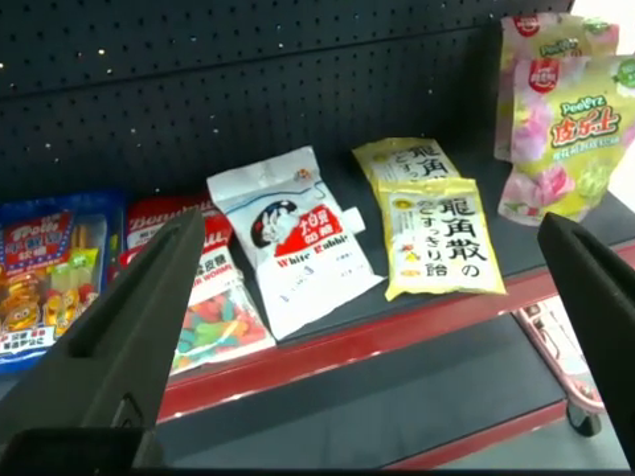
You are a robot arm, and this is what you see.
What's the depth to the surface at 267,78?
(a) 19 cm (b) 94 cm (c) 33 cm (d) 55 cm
d
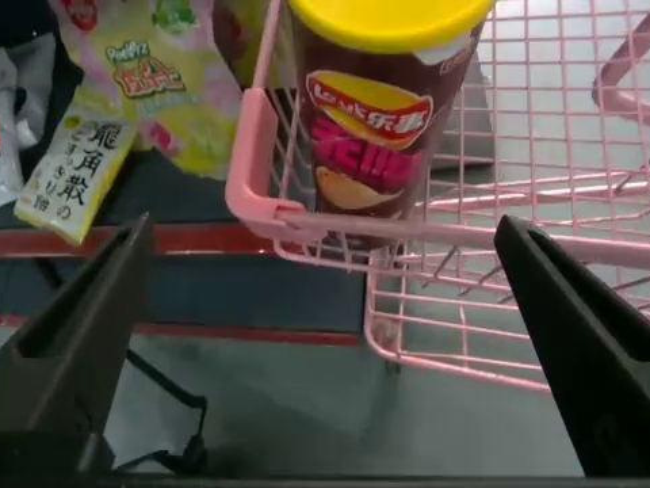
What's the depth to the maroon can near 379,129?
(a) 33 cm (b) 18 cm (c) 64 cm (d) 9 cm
b
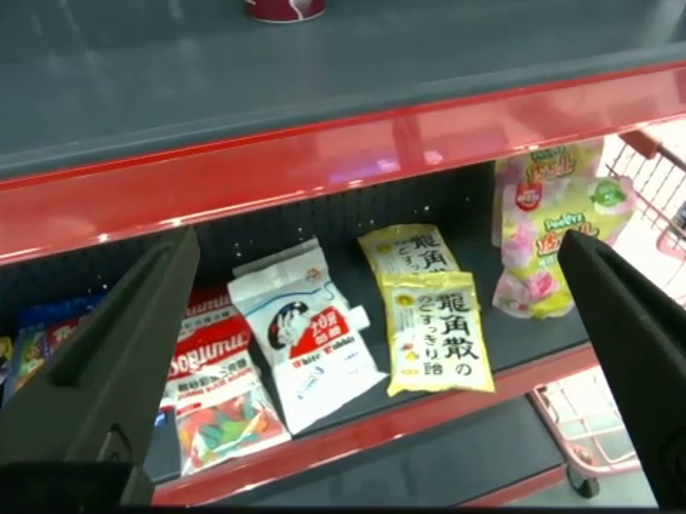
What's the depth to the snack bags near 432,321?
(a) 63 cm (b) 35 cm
a
